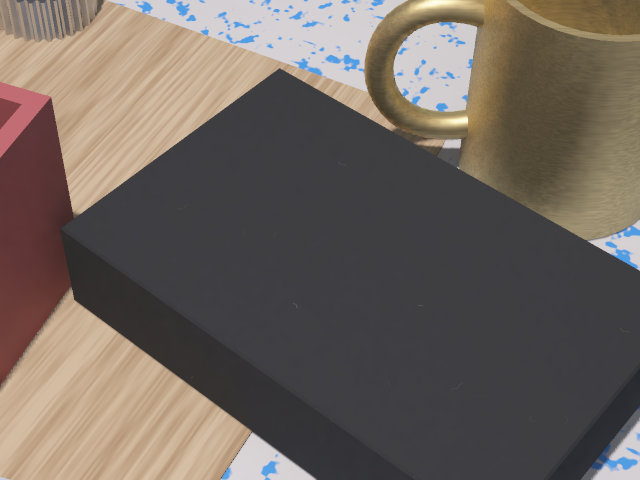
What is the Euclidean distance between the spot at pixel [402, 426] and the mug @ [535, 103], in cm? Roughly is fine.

Around 12 cm.

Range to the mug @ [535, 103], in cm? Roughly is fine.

Around 38 cm.

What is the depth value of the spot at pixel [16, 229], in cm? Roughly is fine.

Around 36 cm.

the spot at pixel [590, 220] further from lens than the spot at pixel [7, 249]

Yes.

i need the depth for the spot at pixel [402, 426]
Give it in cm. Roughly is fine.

Around 33 cm.

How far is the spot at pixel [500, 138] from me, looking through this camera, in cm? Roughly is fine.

Around 40 cm.

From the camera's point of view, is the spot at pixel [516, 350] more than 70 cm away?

No.

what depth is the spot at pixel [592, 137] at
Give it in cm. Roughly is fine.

Around 39 cm.

